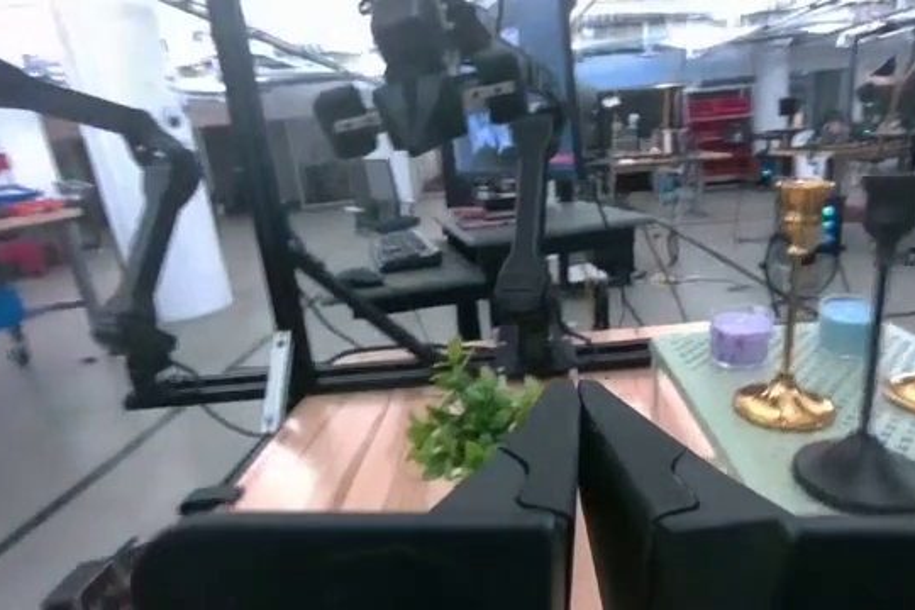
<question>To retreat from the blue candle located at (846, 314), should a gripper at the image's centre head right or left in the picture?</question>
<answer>Left</answer>
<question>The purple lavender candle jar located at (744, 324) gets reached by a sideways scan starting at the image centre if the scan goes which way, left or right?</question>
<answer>Right</answer>
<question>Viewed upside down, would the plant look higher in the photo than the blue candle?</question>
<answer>Yes</answer>
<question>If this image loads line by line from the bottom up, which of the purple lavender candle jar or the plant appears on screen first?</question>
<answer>The plant</answer>
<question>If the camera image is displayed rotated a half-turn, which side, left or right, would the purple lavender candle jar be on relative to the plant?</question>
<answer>Left</answer>
